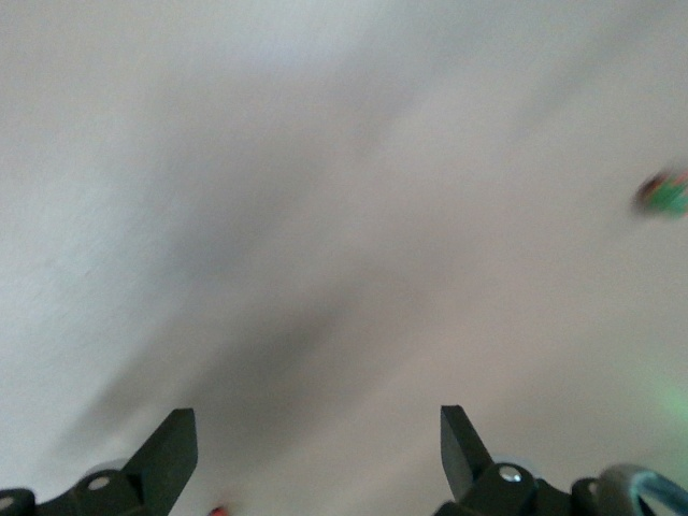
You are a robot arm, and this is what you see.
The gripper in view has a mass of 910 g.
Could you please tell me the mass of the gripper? The gripper has a mass of 910 g.
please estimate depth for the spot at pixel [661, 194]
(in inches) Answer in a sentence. It's roughly 12.0 in from the lens.
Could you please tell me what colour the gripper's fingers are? Black
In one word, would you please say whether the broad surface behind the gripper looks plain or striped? Plain
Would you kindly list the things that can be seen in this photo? There are two black gripper fingers, a pale surface with soft shadows, a blurred green and reddish object at the right edge, and a small bit of something red at the bottom.
